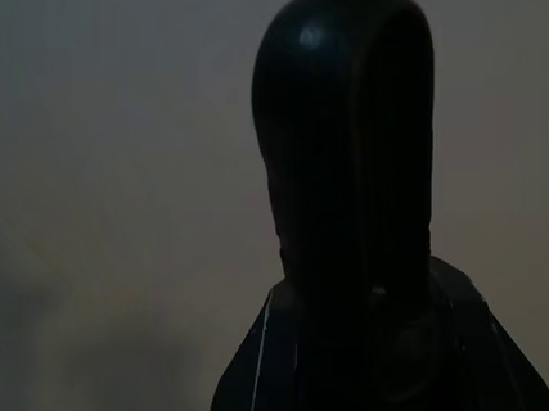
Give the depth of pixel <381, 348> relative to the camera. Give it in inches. 2.7 in
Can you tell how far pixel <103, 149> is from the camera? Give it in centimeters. 43.8 cm
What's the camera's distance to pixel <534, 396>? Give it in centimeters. 6.6 cm
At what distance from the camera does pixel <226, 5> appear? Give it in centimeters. 34.5 cm
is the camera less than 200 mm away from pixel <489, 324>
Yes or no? yes
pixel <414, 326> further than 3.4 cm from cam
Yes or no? yes
